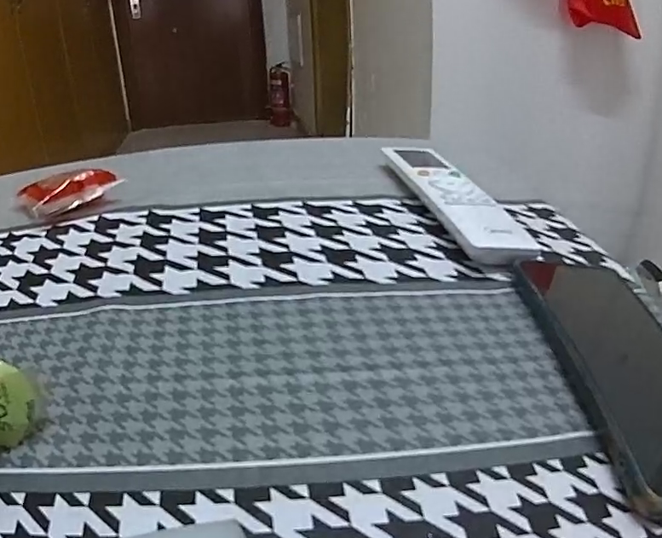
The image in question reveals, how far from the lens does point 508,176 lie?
46.6 centimetres

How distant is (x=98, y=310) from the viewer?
24.2 centimetres

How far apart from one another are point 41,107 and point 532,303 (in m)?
2.161

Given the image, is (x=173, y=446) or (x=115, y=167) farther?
(x=115, y=167)

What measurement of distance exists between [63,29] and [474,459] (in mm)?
2711

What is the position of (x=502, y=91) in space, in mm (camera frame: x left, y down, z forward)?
(-467, -476, 1276)

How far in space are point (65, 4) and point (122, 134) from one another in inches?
49.18

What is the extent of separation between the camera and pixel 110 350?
21.3 cm

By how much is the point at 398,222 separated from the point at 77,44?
271.9 cm

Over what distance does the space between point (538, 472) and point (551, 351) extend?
78 millimetres

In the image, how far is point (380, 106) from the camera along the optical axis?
1714mm

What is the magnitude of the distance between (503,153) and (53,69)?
189.6cm

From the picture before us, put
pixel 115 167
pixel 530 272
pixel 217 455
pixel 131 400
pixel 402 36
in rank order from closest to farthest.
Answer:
pixel 217 455, pixel 131 400, pixel 530 272, pixel 115 167, pixel 402 36

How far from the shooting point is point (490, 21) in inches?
46.71

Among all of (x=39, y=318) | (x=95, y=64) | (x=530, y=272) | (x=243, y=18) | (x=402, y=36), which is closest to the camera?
(x=39, y=318)

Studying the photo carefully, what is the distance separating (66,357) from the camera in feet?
0.685

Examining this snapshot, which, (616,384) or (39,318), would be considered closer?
(616,384)

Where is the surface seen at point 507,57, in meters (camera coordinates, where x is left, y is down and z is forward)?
(-0.482, -0.560, 1.235)

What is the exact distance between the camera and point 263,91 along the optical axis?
12.163ft

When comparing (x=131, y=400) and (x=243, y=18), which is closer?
(x=131, y=400)

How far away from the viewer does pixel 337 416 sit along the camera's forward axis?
0.621 ft

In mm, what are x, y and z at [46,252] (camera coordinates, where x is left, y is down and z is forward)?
(180, -17, 302)

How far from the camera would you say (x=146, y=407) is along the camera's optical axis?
0.185 m
